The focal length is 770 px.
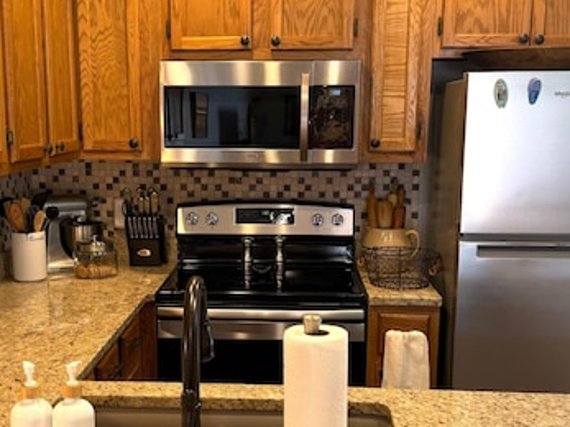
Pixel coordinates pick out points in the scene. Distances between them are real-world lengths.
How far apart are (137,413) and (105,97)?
180 centimetres

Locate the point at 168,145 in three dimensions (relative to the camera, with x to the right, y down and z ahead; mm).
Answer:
(-483, -280, 3175)

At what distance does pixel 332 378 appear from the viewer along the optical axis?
117 centimetres

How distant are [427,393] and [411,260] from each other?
1526 millimetres

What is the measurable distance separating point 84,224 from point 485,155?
170 cm

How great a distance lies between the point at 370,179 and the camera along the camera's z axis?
357 centimetres

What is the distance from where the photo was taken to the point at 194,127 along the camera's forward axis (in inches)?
124

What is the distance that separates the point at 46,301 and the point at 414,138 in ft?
5.24

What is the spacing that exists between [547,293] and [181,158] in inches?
59.9

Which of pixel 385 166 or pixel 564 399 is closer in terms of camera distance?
pixel 564 399

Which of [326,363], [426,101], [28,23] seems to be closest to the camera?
[326,363]

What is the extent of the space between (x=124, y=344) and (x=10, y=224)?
0.88m

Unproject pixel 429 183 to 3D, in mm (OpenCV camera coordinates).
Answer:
(647, -134, 3519)

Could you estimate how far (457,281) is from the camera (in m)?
2.93

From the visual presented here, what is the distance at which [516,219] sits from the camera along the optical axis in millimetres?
2902

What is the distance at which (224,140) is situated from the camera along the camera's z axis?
3.15 meters

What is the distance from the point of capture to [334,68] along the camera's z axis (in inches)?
122

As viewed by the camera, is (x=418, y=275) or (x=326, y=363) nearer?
(x=326, y=363)

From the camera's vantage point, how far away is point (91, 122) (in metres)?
3.24

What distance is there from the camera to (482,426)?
1625 millimetres

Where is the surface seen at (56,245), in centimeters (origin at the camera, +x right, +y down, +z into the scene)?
(-100, 14, 331)

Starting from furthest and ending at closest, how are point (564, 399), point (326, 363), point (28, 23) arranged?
point (28, 23) > point (564, 399) > point (326, 363)
